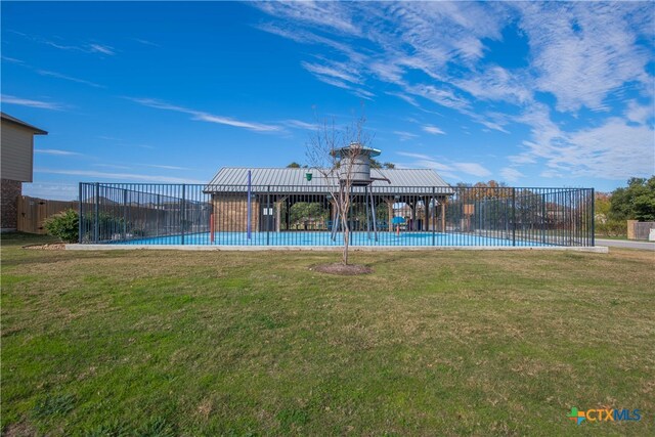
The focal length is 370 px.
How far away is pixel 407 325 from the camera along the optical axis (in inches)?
169

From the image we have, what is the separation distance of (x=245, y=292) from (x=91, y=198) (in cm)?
1023

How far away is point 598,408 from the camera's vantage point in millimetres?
2682

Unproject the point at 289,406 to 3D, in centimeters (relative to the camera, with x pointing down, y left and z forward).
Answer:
(133, 27, 262)

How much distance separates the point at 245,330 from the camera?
4.09 meters

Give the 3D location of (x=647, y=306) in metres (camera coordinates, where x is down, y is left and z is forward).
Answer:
(1.26, -4.60, 5.32)

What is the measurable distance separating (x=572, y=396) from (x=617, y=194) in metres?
37.5

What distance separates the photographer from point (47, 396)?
106 inches

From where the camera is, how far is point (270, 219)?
23828 millimetres

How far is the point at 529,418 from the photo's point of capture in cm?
254

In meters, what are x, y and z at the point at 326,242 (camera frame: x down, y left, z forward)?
(0.97, 0.02, 15.20)

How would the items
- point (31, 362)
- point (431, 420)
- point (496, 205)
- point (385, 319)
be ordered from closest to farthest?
point (431, 420), point (31, 362), point (385, 319), point (496, 205)

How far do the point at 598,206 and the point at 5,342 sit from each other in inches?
1808

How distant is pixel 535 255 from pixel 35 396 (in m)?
12.1

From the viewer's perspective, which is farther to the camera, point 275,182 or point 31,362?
point 275,182

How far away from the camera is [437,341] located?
12.6 feet

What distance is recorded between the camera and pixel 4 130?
22172 millimetres

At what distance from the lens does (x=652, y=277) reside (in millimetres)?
7688

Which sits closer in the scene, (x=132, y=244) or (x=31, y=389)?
(x=31, y=389)

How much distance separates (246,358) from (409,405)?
1.53 meters

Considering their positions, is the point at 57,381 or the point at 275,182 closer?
the point at 57,381

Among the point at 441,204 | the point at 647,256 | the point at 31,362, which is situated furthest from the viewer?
the point at 441,204

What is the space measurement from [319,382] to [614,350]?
2.97m
